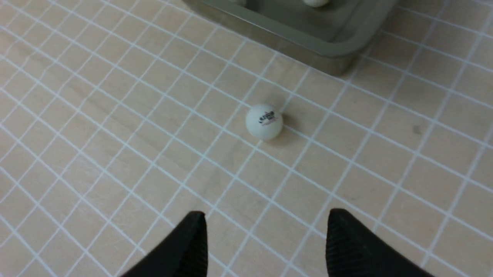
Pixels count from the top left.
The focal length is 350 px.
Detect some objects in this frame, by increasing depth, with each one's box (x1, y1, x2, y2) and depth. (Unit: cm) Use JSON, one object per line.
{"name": "white ball", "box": [246, 103, 283, 140], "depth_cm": 35.9}
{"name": "gray plastic tray", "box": [184, 0, 398, 75], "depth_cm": 42.4}

